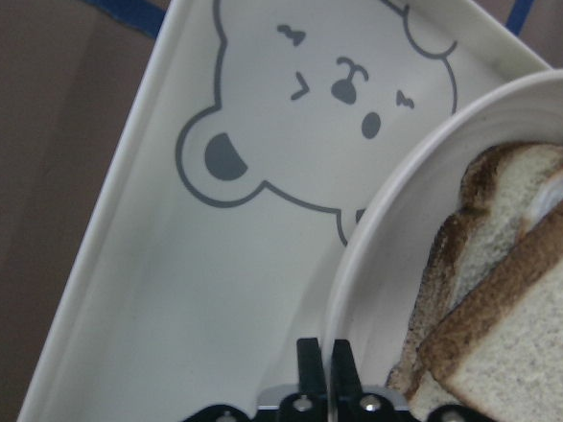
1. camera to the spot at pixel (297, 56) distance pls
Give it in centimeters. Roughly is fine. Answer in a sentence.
The depth of the spot at pixel (297, 56) is 16 cm.
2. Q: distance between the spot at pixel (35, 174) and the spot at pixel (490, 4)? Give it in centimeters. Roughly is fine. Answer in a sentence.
The distance from the spot at pixel (35, 174) to the spot at pixel (490, 4) is 20 cm.
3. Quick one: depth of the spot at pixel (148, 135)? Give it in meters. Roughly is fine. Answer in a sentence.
From the lens, the spot at pixel (148, 135) is about 0.15 m away.
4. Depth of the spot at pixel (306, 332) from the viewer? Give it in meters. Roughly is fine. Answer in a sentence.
The distance between the lens and the spot at pixel (306, 332) is 0.19 m.
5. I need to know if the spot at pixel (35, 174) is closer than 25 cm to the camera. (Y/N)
Y
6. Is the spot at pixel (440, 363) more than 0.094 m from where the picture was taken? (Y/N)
Y
